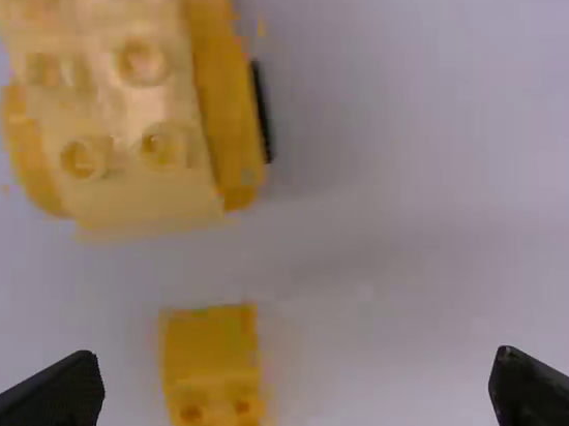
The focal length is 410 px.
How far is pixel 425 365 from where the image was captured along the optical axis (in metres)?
0.150

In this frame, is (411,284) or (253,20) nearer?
(253,20)

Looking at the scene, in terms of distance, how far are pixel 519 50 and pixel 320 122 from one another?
57mm

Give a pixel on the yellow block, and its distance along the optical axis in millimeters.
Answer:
[211,384], 114 millimeters

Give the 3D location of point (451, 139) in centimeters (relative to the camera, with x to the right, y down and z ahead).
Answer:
(4.8, -2.1, 11.7)

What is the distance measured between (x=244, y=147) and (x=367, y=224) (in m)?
0.058

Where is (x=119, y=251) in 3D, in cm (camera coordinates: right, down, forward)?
(-4.9, 1.2, 12.2)

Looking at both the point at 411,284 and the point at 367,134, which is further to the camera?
the point at 411,284

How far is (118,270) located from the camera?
12.4cm

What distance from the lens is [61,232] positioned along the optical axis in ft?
0.387

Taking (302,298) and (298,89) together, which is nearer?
(298,89)

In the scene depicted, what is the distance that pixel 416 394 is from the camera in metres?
0.155

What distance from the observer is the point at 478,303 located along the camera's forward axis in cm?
14.0

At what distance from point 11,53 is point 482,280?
5.54 inches

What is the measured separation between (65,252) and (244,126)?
0.249 feet

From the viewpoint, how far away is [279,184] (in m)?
0.118

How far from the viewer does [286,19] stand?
10.1cm

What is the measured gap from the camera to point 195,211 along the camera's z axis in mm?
86
